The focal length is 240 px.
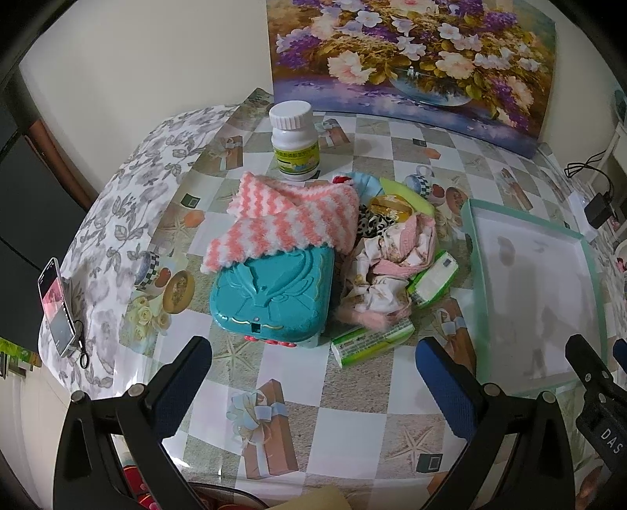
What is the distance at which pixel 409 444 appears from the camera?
0.166 metres

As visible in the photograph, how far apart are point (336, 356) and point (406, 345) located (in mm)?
82

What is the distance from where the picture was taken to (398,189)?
0.270 meters

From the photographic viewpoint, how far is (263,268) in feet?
0.525

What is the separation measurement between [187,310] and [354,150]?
12.97 inches

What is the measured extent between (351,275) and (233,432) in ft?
0.611

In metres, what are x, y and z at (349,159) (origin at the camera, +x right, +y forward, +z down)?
(0.057, 0.336, -0.167)

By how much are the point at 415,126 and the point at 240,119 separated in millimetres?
345

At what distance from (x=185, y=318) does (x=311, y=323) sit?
0.167 metres

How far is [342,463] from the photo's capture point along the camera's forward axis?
164mm

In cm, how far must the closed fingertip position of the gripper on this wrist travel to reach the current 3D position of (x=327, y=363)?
9.9

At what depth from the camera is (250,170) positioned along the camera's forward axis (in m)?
0.340

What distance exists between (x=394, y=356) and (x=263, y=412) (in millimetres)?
135

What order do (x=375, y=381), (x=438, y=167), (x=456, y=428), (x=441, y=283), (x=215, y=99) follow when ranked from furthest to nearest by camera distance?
(x=215, y=99)
(x=438, y=167)
(x=375, y=381)
(x=441, y=283)
(x=456, y=428)

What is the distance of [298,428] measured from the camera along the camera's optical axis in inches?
7.30

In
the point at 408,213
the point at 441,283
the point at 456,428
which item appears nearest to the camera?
the point at 456,428

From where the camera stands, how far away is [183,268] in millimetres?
262

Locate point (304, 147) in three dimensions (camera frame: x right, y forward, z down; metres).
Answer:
(-0.010, 0.266, -0.149)

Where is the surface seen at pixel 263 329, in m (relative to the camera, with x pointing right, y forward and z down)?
(-0.031, 0.146, 0.037)

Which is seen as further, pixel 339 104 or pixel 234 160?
pixel 339 104

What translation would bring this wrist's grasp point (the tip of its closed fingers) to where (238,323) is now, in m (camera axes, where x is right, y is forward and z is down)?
(-0.048, 0.017, 0.000)

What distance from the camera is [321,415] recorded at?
19.0 cm

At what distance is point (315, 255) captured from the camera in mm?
165

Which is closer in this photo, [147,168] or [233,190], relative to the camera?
[233,190]

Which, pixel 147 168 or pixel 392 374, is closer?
pixel 392 374

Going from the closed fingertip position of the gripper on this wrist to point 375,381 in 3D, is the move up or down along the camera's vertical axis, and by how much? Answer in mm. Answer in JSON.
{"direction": "down", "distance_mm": 69}

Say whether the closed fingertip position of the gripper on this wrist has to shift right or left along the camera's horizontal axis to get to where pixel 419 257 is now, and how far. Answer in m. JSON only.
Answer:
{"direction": "right", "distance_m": 0.079}
